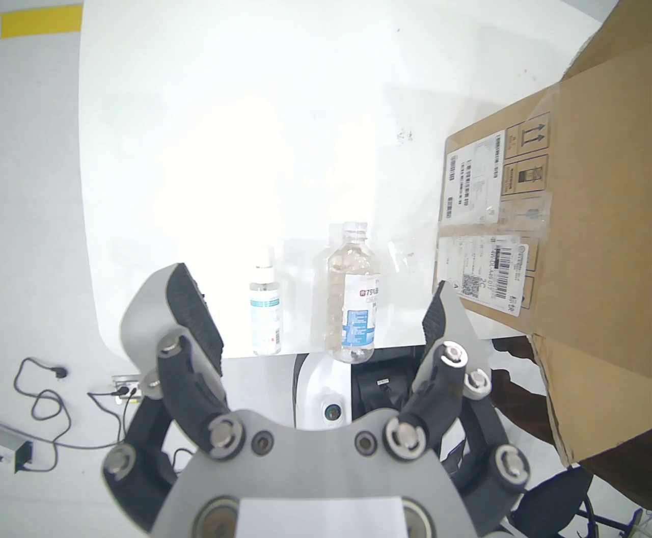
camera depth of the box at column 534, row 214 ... 23 centimeters
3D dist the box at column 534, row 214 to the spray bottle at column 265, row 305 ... 30 centimeters
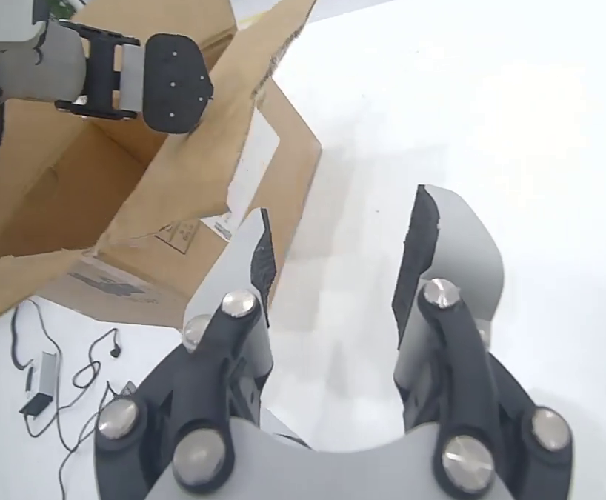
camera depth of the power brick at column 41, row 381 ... 169 centimeters
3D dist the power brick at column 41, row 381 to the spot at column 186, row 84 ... 195 centimeters
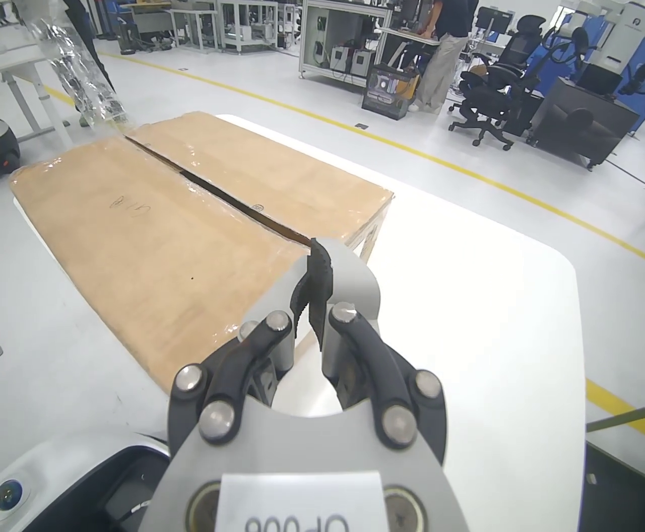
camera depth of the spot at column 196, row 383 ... 7 centimeters
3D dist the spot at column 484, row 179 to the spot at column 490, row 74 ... 143 centimeters
